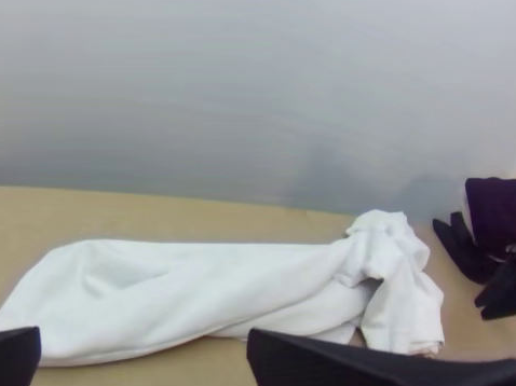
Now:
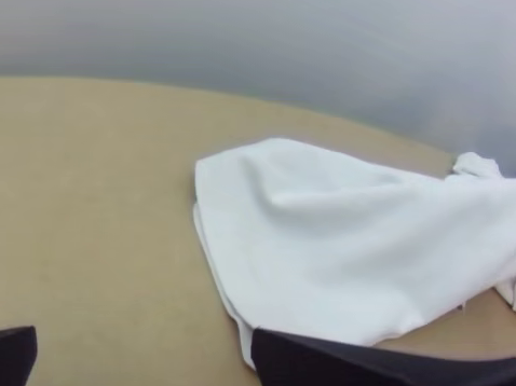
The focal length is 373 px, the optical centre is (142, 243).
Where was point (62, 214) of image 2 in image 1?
out of view
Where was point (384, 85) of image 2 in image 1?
[284, 162]
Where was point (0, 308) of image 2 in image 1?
out of view
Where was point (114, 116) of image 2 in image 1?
[22, 221]
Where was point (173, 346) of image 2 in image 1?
out of view
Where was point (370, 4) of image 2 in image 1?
[263, 89]
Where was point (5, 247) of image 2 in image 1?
out of view
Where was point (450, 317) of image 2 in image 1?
hidden
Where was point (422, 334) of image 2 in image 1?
out of view
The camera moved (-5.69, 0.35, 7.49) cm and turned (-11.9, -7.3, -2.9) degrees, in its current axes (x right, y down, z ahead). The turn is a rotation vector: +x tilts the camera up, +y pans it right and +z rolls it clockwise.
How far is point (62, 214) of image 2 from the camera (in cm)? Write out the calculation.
In image 1: out of view, so can't triangulate
Estimated depth: about 26.7 cm
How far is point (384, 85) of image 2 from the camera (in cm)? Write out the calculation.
In image 1: (284, 162)
Lens distortion: too large to triangulate
Estimated depth: about 48.9 cm
